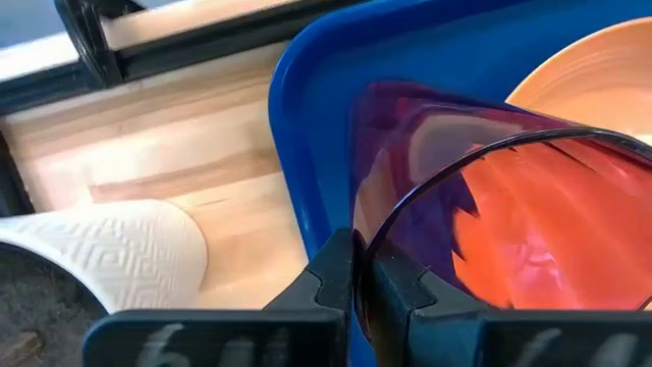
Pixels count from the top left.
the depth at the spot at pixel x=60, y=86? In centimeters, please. Maybe 24.0 centimeters.
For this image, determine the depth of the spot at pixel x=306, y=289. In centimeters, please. That's 6.5 centimeters.
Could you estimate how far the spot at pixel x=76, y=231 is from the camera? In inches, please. It's roughly 5.8 inches from the lens.
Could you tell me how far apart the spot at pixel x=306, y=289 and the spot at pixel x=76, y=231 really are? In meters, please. Looks like 0.138 meters.
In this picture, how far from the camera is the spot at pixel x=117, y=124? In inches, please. 10.0 inches from the camera.
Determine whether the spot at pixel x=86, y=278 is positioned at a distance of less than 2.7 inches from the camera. no
